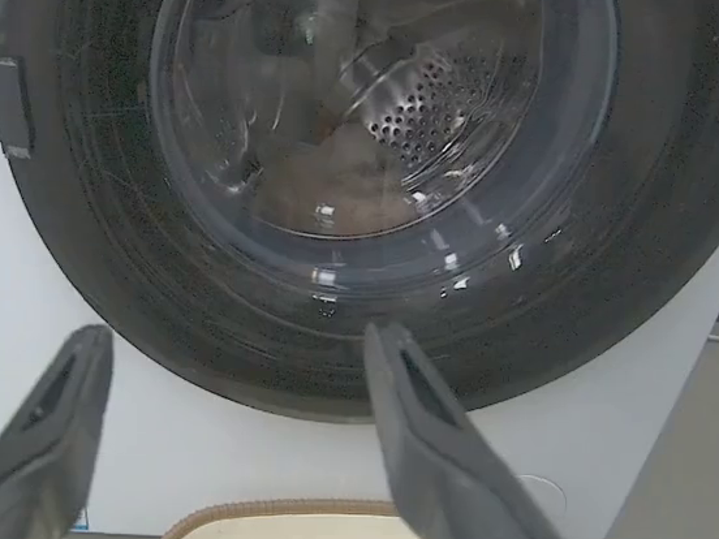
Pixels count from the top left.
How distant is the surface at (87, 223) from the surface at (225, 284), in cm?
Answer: 10.9 centimeters.
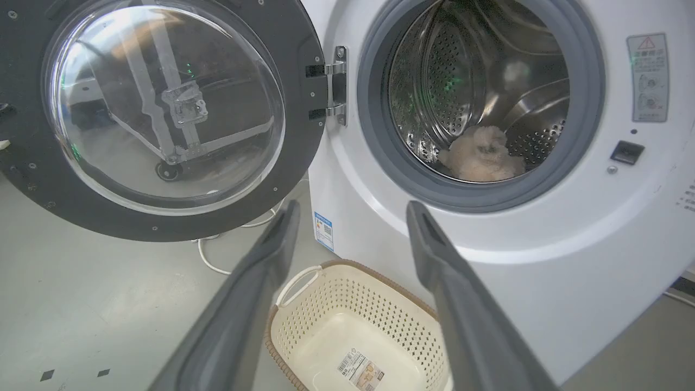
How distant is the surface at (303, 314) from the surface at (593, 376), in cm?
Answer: 59.3 centimeters.
